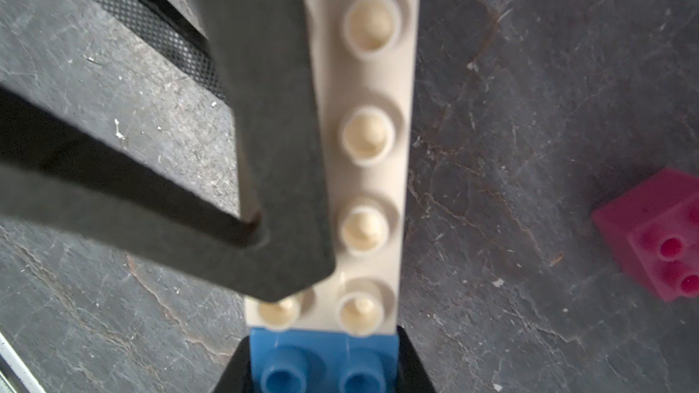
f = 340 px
Of the statements the blue brick seen at (303, 363) is nearer or the pink square lego brick seen at (674, 236) is nearer, regarding closeness to the lens, which one holds? Answer: the blue brick is nearer
After turning the image 90 degrees counterclockwise, is the blue brick seen at (303, 363) below or above the pink square lego brick seen at (674, 236)? Answer: below
Would the blue brick seen at (303, 363) need a longer hook than the pink square lego brick seen at (674, 236) to pull it in to the camera? Answer: no
Swiping the pink square lego brick seen at (674, 236) away from the gripper: right or left, from the camera's view? Answer: right
